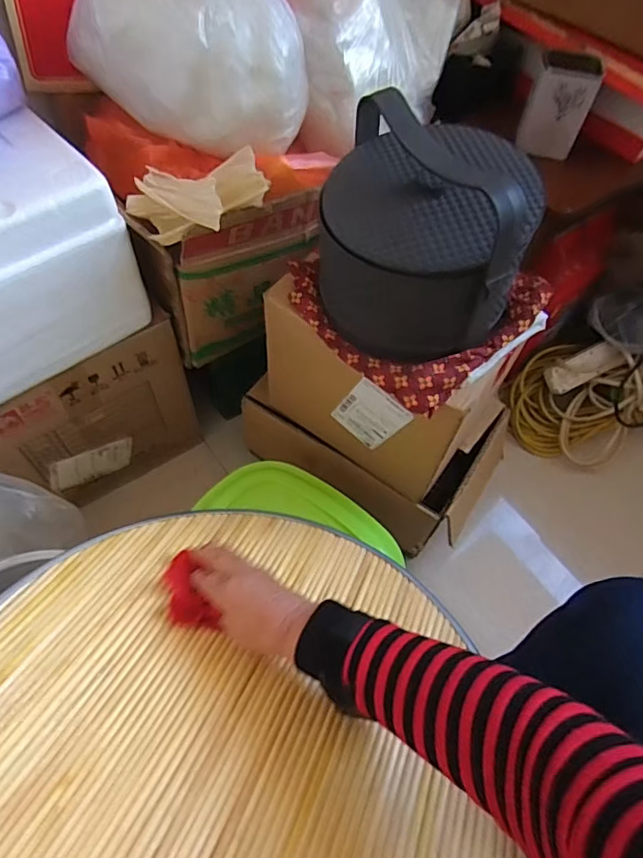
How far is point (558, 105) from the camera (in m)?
0.746
